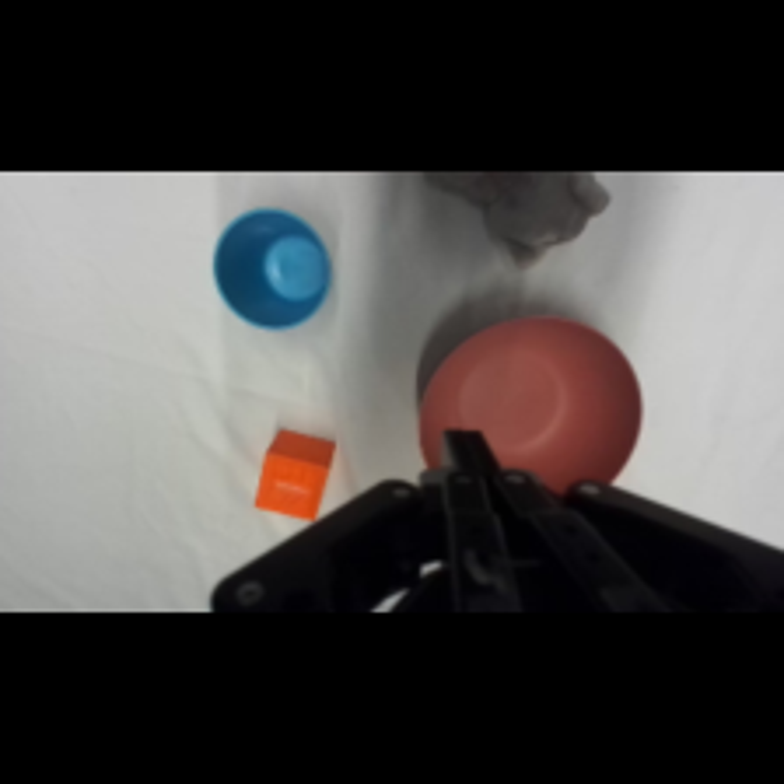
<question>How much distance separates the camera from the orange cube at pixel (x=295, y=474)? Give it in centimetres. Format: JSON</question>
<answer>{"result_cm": 36.1}</answer>
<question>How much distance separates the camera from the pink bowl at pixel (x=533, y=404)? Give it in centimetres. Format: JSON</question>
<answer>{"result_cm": 38.9}</answer>
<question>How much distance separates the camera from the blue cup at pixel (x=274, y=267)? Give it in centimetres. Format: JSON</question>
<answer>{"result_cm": 35.7}</answer>
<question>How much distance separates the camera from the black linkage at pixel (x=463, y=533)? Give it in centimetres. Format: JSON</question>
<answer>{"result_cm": 9.1}</answer>
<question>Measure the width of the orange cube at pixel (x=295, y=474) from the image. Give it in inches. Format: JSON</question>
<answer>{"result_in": 2.2}</answer>
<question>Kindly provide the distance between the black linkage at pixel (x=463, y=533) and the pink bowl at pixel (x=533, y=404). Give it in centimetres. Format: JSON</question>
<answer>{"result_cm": 32.0}</answer>
